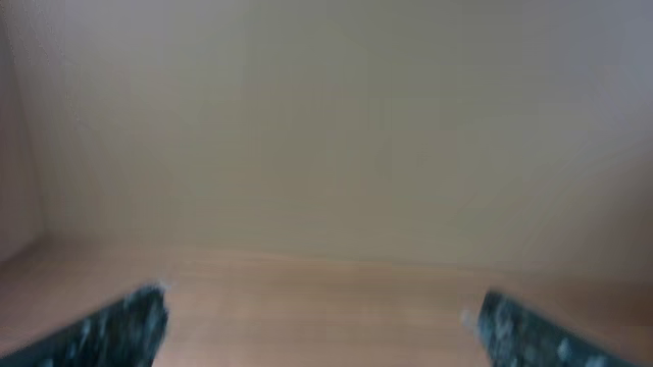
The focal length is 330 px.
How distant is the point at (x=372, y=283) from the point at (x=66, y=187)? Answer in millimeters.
About 662 millimeters.
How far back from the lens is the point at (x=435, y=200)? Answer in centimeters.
I'd say 70.6 centimeters.
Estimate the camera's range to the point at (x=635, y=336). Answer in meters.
Depth: 0.626 meters.
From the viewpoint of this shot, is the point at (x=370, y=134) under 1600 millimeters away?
Yes.
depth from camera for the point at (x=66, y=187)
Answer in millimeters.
Estimated at 676 millimeters.
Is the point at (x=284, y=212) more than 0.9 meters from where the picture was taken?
No.
